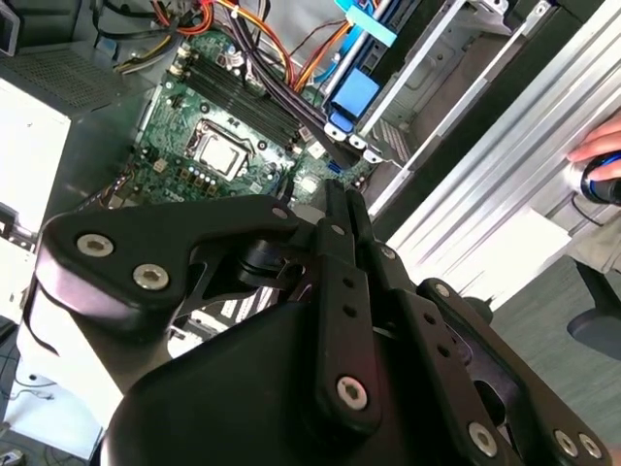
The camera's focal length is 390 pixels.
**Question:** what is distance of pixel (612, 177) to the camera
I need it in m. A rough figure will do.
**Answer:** 0.39

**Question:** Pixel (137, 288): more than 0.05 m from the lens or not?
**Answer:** yes

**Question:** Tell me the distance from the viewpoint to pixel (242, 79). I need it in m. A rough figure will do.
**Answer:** 0.39

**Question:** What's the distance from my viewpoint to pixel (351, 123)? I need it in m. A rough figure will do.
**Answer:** 0.28

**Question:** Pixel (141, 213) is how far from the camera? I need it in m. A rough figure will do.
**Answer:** 0.09

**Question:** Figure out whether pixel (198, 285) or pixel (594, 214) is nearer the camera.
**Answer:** pixel (198, 285)

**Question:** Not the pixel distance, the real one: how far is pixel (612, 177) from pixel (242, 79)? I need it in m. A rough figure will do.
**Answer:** 0.40

